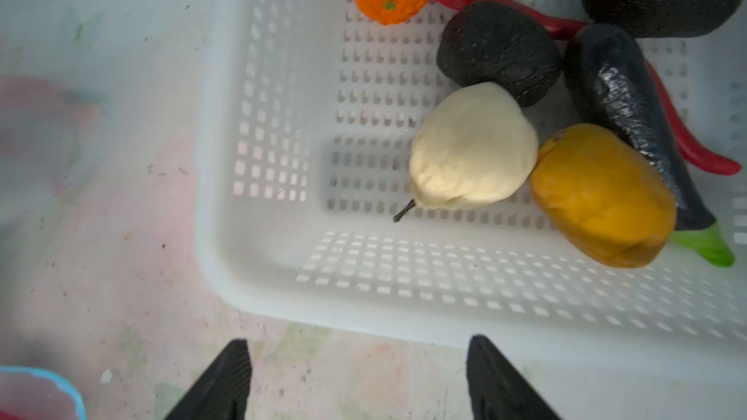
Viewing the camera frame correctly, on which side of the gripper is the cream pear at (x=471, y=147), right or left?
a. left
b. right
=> b
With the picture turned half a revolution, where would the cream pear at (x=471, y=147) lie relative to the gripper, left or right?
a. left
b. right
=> a
